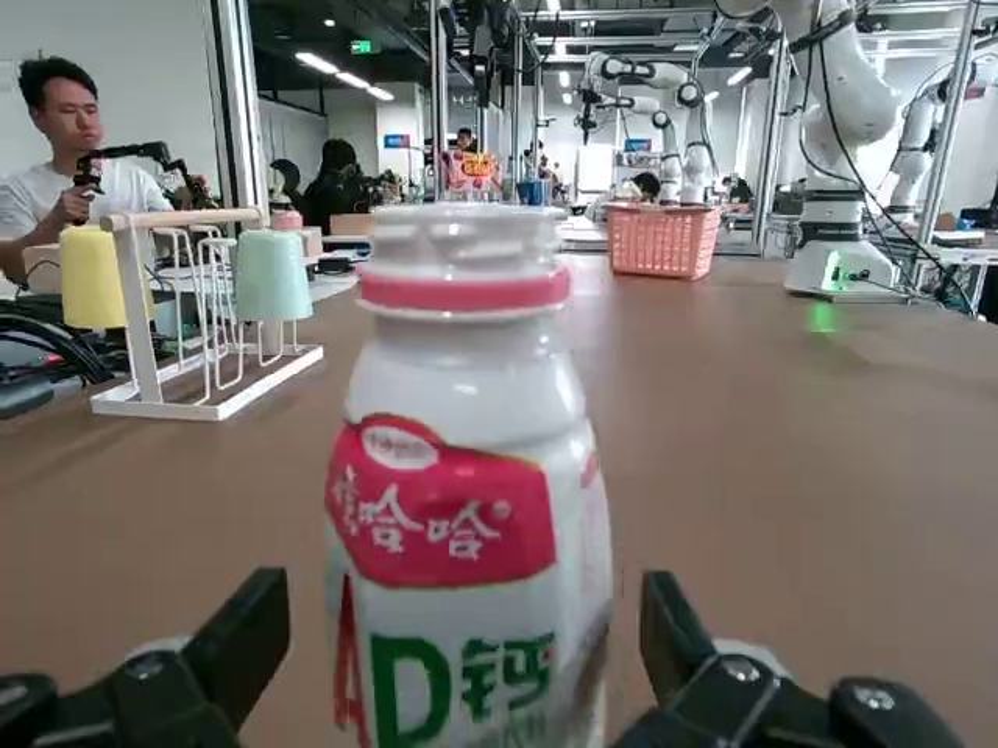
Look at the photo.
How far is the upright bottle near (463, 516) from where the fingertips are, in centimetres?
Around 6.3 centimetres to the upright bottle near (463, 516).
